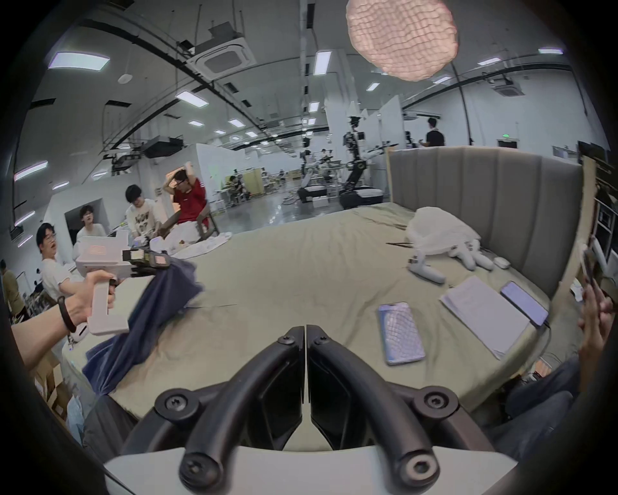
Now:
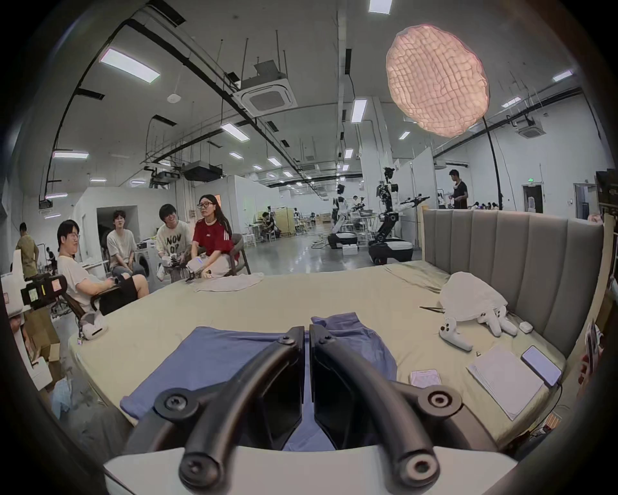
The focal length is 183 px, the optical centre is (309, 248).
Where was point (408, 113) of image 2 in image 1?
[371, 59]
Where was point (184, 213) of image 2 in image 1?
[150, 192]
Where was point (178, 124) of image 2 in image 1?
[132, 104]
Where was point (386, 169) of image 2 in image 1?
[352, 118]
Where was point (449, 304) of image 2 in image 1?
[417, 238]
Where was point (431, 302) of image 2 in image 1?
[398, 238]
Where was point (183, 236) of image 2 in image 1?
[151, 213]
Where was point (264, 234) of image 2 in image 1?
[233, 198]
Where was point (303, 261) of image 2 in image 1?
[276, 220]
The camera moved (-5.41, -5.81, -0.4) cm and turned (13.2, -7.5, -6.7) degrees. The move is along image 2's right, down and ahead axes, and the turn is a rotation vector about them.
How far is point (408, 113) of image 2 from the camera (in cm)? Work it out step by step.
Same point in image 1: (371, 59)
Lens distortion: too large to triangulate
Depth by eye ~ 105.6 cm
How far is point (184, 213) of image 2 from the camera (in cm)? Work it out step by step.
Same point in image 1: (150, 192)
Lens distortion: too large to triangulate
Depth by eye ~ 647.0 cm
